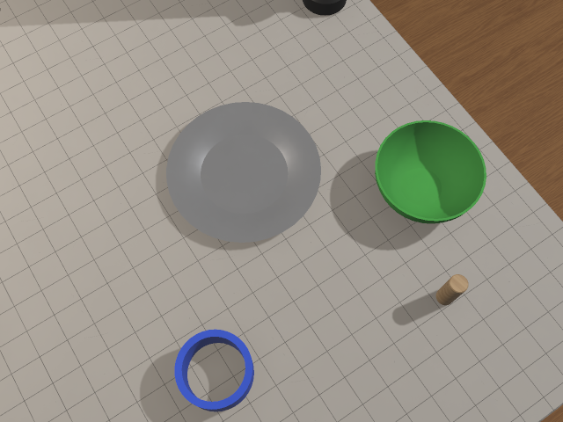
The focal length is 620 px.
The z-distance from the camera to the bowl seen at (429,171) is 879 millimetres.
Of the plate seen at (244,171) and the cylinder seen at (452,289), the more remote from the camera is the plate.
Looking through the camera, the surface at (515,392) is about 773 millimetres away.
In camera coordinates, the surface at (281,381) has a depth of 777 millimetres.
